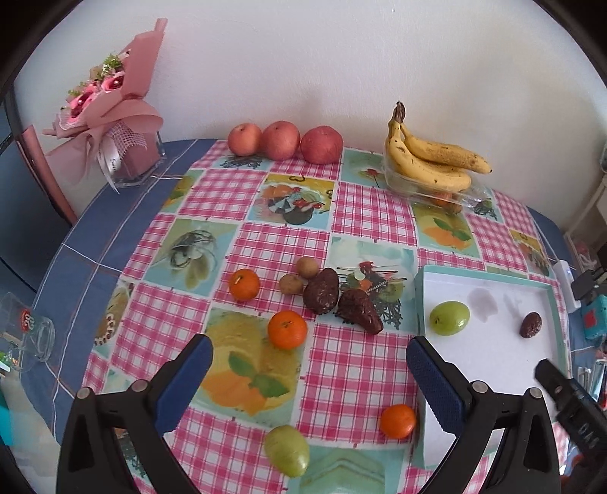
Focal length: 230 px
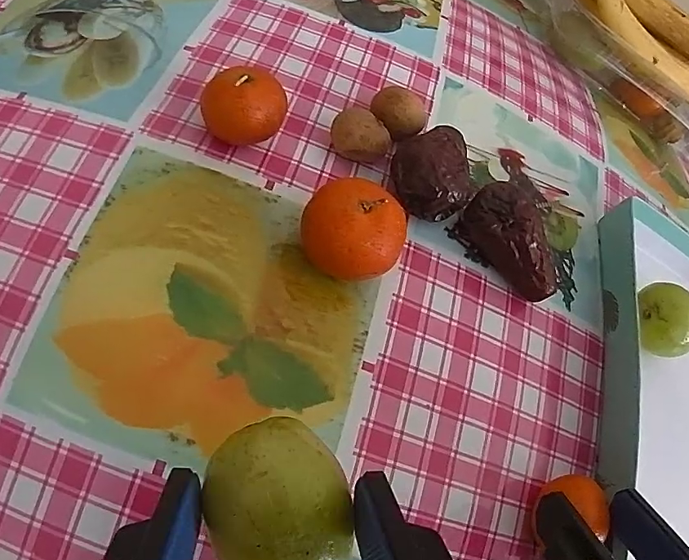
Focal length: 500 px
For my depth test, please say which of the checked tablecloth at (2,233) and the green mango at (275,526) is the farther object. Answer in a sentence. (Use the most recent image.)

Of the checked tablecloth at (2,233) and the green mango at (275,526), the one sitting further away is the checked tablecloth.

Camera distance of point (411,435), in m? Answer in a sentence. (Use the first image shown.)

The estimated depth of point (411,435) from the camera is 0.176 m.

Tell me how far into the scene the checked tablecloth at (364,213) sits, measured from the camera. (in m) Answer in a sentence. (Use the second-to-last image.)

The distance between the camera and the checked tablecloth at (364,213) comes out to 0.325 m.

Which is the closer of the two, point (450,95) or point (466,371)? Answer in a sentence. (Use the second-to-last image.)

Of point (450,95) and point (466,371), the lower depth value goes to point (466,371).

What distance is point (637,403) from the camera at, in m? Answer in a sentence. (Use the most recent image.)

Point (637,403) is at a depth of 0.188 m.

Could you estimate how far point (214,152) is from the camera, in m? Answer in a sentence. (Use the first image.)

The distance between the camera and point (214,152) comes out to 0.430 m.

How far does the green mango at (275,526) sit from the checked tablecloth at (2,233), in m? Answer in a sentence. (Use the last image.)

Going straight from the checked tablecloth at (2,233) to the green mango at (275,526) covers 0.145 m.

